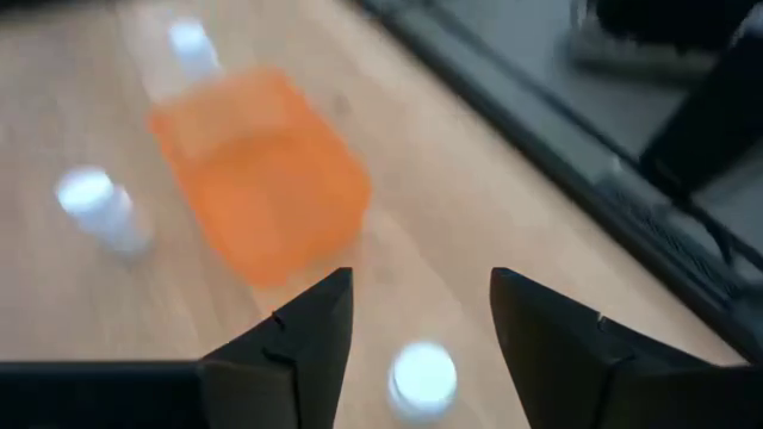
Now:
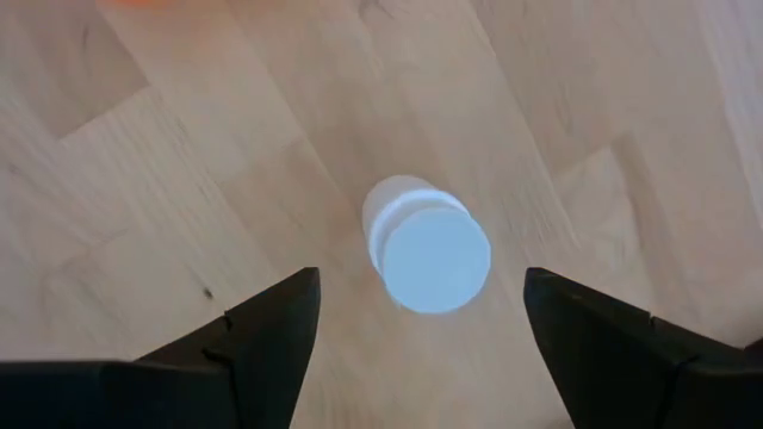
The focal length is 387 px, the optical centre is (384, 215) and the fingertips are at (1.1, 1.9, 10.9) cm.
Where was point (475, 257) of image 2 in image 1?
[445, 373]
